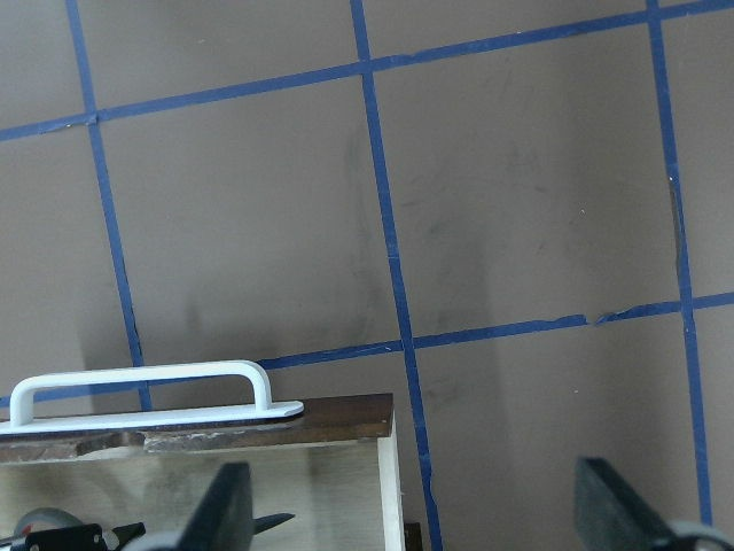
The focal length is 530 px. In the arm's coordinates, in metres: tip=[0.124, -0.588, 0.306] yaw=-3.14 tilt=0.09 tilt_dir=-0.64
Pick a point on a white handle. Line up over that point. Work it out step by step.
White handle: at (21, 398)
Going straight down, the gripper lands at: (409, 327)
Error right in the image ~ -0.246 m
Error up in the image ~ -0.024 m
Image right, in the arm's axes = (cos(yaw), sin(yaw)) = (cos(-3.14), sin(-3.14)) = (-1.000, -0.002)
Image up, in the arm's axes = (-sin(yaw), cos(yaw)) = (0.002, -1.000)
Move = error right * image right + error up * image up = -0.246 * (-1.000, -0.002) + (-0.024) * (0.002, -1.000) = (0.246, 0.024) m
Target = tip + move = (0.124, -0.588) + (0.246, 0.024) = (0.370, -0.564) m
Distance to move = sqrt(0.246**2 + 0.024**2) = 0.247 m
Lined up to begin with (within 0.02 m)? 0.247 >= 0.02, so no
